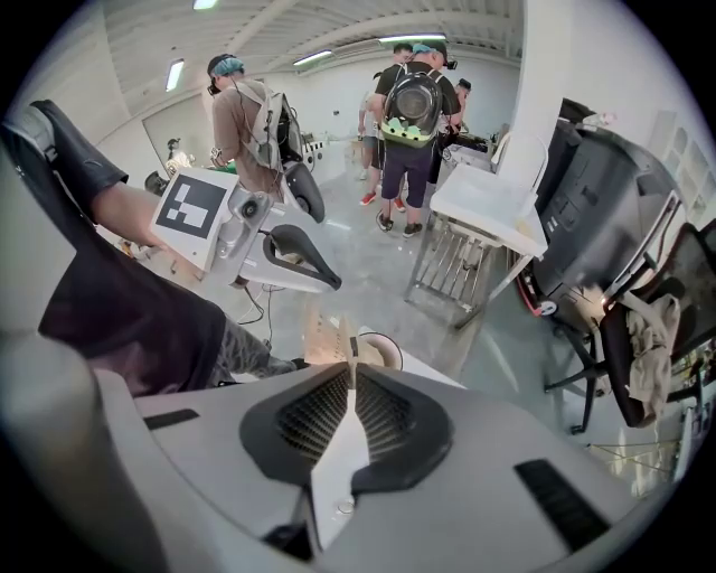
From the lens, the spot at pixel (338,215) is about 193.2 centimeters away.
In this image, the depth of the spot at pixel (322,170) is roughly 245.5 centimeters.
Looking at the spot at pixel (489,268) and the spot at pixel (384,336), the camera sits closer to the spot at pixel (384,336).
